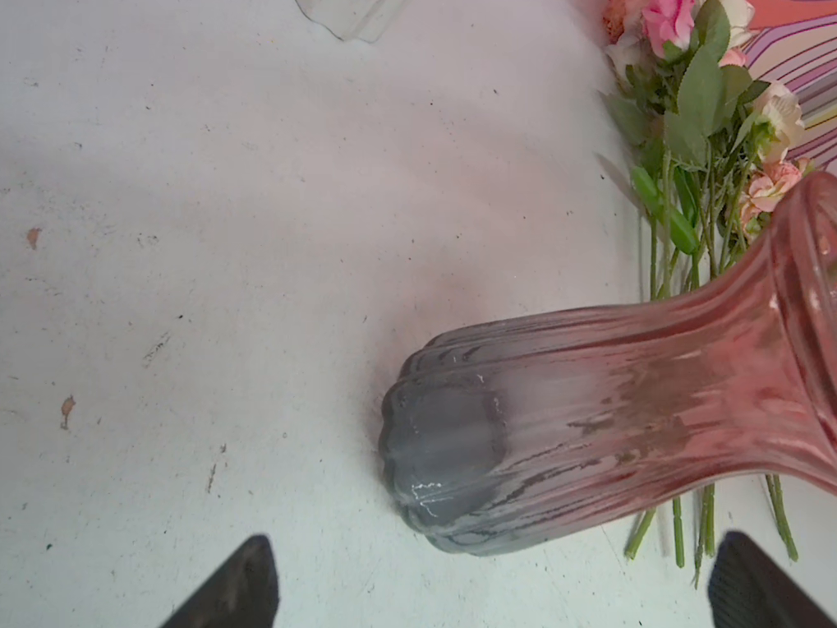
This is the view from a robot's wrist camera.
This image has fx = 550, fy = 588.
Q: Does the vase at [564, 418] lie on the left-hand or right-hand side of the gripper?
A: right
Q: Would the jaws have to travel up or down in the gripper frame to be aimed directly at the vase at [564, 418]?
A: down
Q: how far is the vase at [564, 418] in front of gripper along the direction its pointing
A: approx. 93 millimeters
